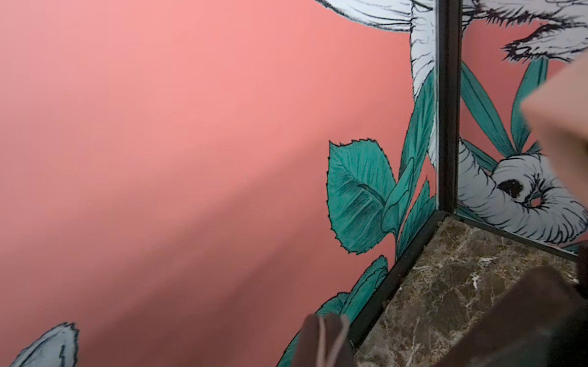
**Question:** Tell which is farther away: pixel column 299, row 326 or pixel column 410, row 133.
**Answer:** Pixel column 410, row 133.

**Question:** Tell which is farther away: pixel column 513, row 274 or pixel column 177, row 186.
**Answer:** Pixel column 513, row 274.

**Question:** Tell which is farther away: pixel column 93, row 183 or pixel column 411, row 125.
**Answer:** Pixel column 411, row 125.

